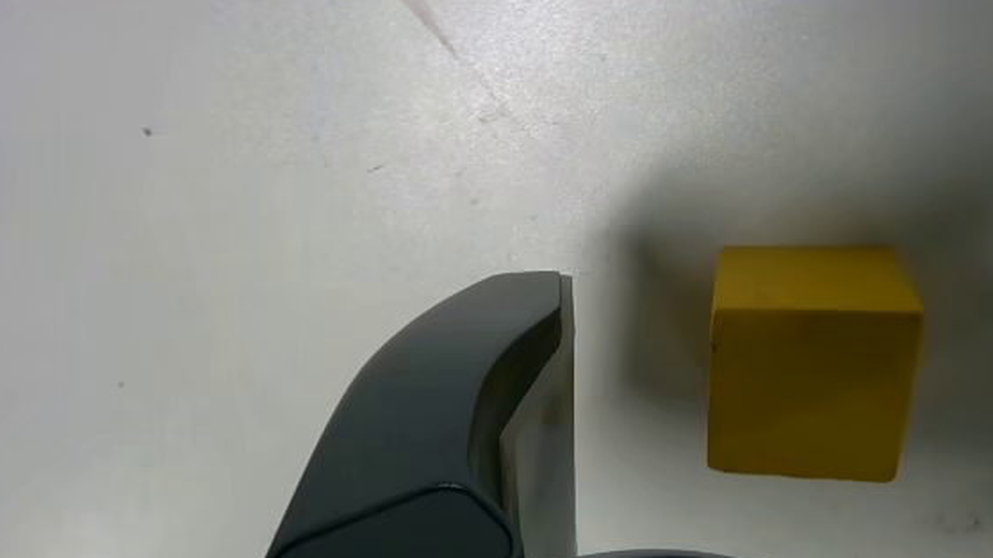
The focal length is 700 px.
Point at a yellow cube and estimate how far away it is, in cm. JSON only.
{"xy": [812, 361], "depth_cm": 14.4}
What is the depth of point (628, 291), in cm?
18.7
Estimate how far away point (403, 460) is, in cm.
8.1
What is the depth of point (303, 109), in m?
0.183
